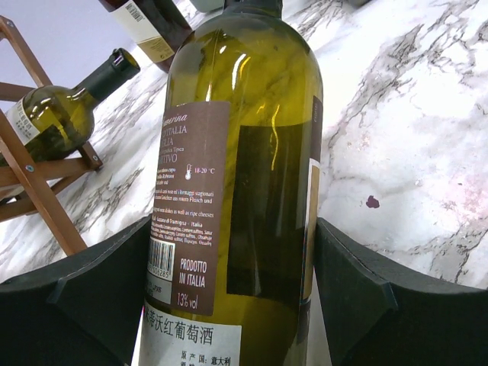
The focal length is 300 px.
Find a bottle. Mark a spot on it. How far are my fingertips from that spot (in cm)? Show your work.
Where the fingertips would meet: pixel (232, 224), depth ≈ 14.9 cm
Bottle: pixel (231, 268), depth ≈ 10.3 cm
Ahead = object depth − fingertip depth = 10.3 − 14.9 = -4.6 cm
Right of the fingertips ≈ 0.2 cm
Down from the fingertips ≈ 0.9 cm
Total distance = √(ahead² + right² + down²) = √((-4.6)² + 0.2² + 0.9²) = 4.7 cm
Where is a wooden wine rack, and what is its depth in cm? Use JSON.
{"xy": [24, 174], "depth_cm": 28.1}
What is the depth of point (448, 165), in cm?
18.2
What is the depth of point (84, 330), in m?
0.08
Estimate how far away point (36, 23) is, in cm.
50.5
